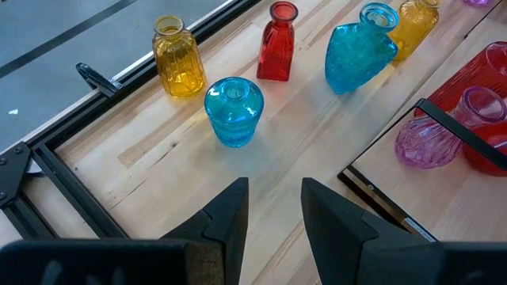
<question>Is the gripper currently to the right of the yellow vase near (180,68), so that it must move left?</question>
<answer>yes</answer>
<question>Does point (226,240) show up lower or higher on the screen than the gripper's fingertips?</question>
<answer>lower</answer>
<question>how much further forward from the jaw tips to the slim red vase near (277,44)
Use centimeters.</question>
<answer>28.5</answer>
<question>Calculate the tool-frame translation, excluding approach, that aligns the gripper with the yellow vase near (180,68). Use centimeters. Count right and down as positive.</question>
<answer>-11.0, -3.4</answer>
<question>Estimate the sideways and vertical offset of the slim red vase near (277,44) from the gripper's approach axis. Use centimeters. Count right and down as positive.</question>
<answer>2.0, -6.4</answer>
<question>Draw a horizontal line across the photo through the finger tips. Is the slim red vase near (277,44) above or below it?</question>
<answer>above</answer>
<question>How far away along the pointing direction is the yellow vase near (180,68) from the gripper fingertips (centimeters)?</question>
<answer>25.6</answer>
